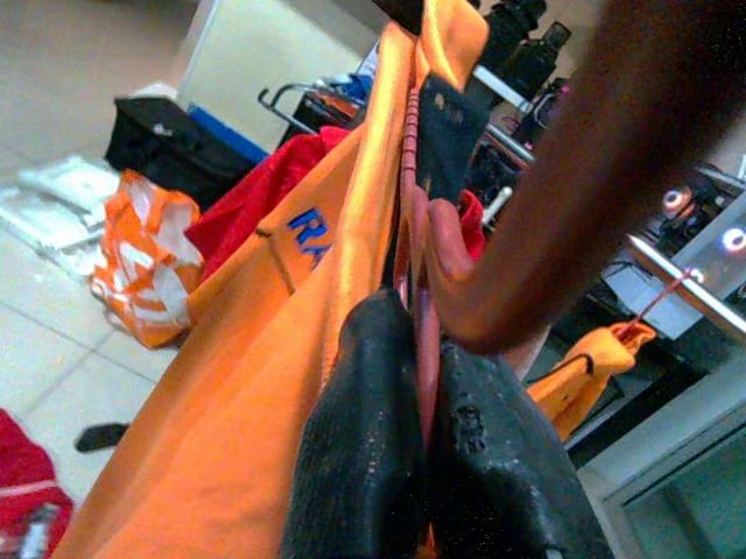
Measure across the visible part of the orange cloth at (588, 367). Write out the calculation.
Actual span ≈ 5.1 cm
Opposite edges: (570, 350), (606, 383)
Span in pixels = √((606 − 570)² + (383 − 350)²) = 49 px
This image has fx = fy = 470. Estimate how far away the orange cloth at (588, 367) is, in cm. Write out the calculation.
Distance = focal length × actual span ÷ span in pixels = 470 × 5.1 ÷ 49 = 48.9 cm
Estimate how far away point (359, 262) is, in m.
0.112
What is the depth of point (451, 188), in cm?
14.6
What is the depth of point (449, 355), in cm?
6.7
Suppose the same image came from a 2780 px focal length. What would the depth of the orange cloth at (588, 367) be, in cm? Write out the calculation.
Distance = focal length × actual span ÷ span in pixels = 2780 × 5.1 ÷ 49 = 289.3 cm
